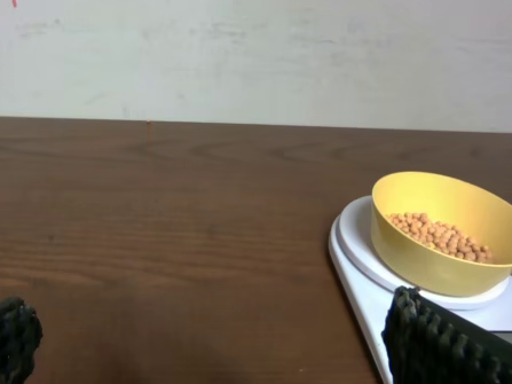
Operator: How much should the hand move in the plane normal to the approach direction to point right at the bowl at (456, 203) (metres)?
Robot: The alignment correction needed for the bowl at (456, 203) in gripper coordinates is 0.220 m to the right and 0.089 m down.
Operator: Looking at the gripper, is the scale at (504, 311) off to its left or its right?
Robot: Right, no doubt.
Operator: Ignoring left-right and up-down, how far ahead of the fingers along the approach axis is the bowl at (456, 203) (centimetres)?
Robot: About 22.4 cm along the axis.
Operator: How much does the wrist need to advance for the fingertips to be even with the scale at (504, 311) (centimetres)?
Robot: Approximately 14.6 cm.
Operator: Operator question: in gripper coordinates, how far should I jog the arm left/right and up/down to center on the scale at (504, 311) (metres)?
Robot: The gripper should go 0.228 m to the right and 0.142 m down.
